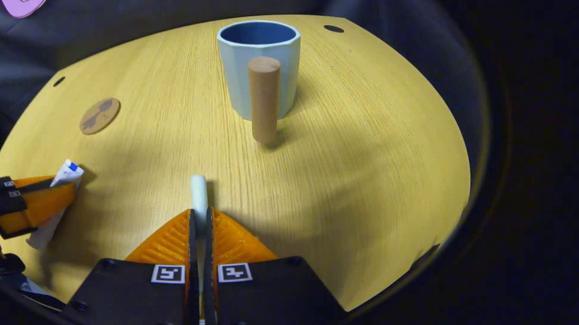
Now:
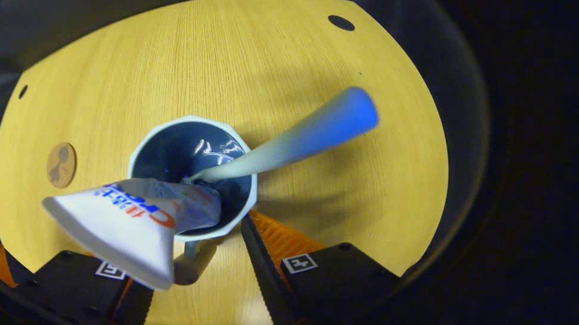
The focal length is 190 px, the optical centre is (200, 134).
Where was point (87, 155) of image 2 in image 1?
[135, 100]
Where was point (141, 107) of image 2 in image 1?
[192, 67]
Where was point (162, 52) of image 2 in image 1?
[206, 43]
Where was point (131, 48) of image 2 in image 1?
[178, 42]
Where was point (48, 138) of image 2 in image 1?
[89, 99]
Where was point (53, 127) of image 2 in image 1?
[97, 91]
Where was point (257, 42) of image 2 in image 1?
hidden
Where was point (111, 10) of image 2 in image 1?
[159, 20]
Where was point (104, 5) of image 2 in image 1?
[154, 15]
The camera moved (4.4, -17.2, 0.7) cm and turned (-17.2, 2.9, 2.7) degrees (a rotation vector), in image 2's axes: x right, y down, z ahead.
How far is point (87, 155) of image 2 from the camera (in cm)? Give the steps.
Same point in image 1: (135, 100)
Lens distortion: too large to triangulate
Depth by eye: about 24.3 cm
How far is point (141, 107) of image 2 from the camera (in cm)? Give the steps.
Same point in image 1: (192, 67)
Lens distortion: too large to triangulate
Depth by eye: about 24.8 cm
